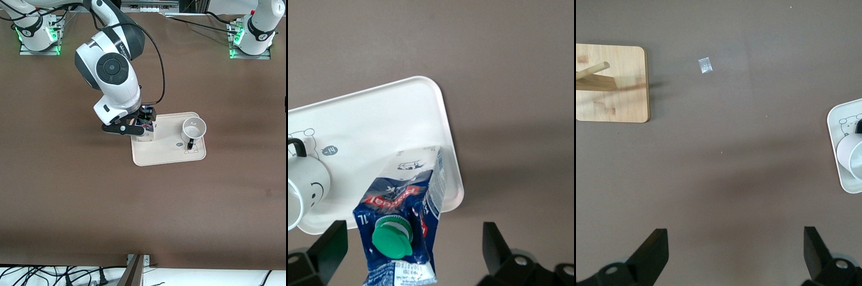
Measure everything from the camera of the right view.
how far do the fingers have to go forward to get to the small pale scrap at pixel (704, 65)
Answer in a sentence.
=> The gripper's remaining advance to be level with the small pale scrap at pixel (704, 65) is 13.7 in.
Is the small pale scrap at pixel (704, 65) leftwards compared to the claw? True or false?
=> true
